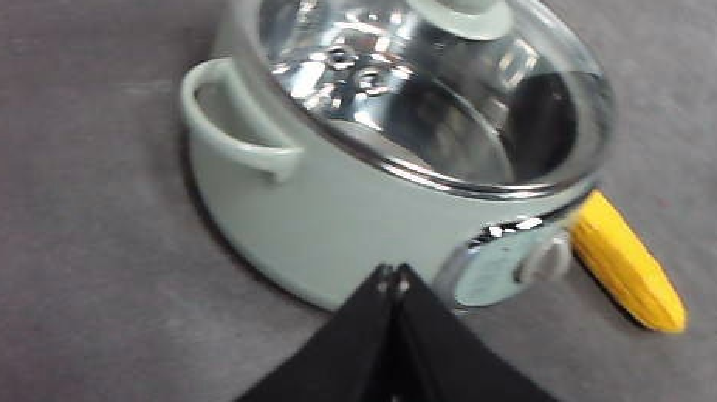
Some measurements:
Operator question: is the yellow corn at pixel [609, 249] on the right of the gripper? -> yes
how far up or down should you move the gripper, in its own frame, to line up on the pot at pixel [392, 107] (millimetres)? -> It's 87 millimetres down.
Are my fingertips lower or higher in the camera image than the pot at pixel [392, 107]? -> In the camera image, the fingertips appear lower than the pot at pixel [392, 107].
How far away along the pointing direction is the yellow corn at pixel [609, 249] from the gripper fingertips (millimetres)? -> Looks like 328 millimetres.
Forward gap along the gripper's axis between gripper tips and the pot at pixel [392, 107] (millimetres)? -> About 395 millimetres along the axis.
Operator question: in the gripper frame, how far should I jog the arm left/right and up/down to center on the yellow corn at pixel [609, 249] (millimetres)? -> It's 154 millimetres right and 172 millimetres down.
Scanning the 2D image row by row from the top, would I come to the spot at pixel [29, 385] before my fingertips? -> No.
